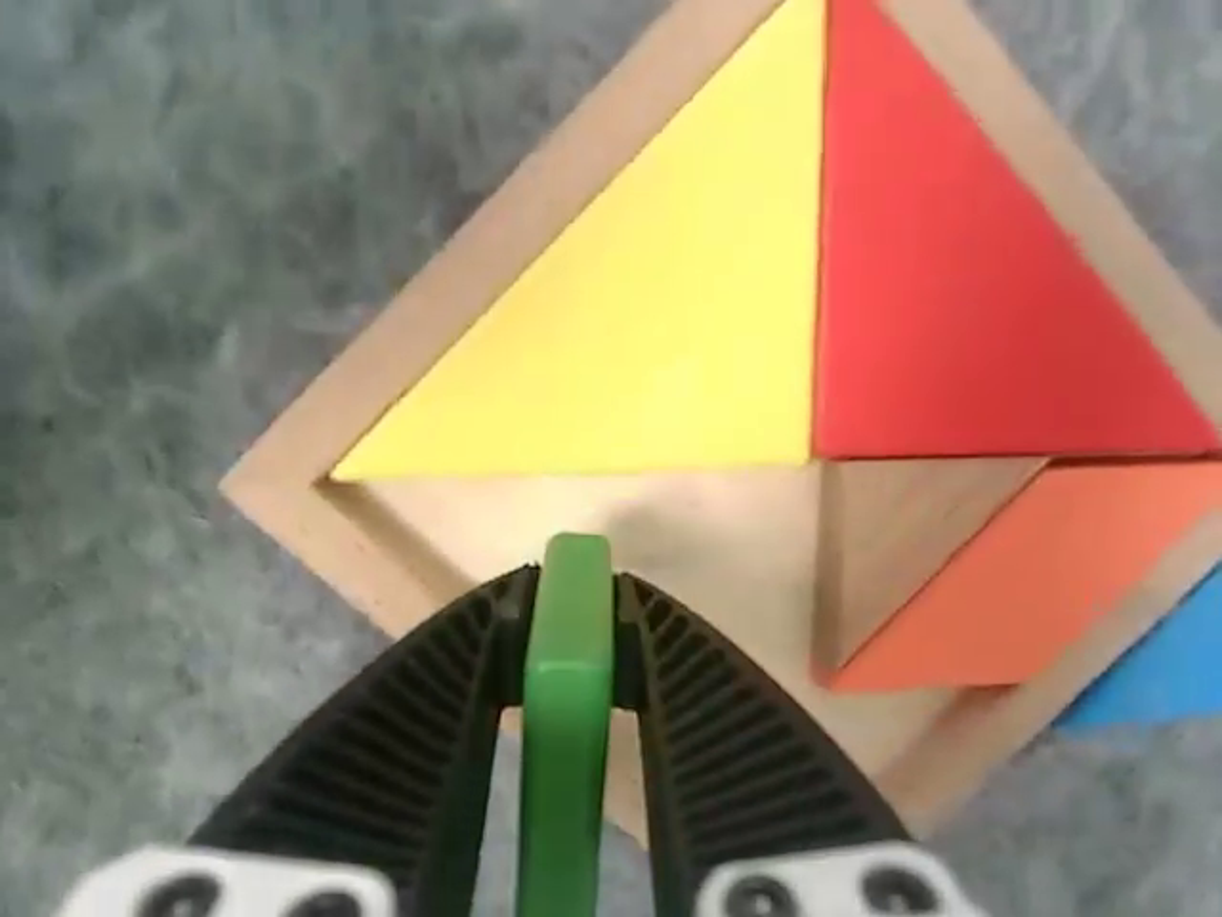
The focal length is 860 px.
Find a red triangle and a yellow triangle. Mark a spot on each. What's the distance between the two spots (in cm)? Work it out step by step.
Red triangle: pixel (974, 339), depth ~ 12.6 cm
Yellow triangle: pixel (646, 348), depth ~ 12.1 cm
Offset in the image plane ~ 4.8 cm
Depth offset = 12.6 - 12.1 = 0.5 cm
Total distance = sqrt(offset in the image plane**2 + depth offset**2) = sqrt(4.8**2 + 0.5**2) = 4.8 cm
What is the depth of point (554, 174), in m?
0.116
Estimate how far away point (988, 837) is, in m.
0.155
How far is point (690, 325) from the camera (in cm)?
12.1
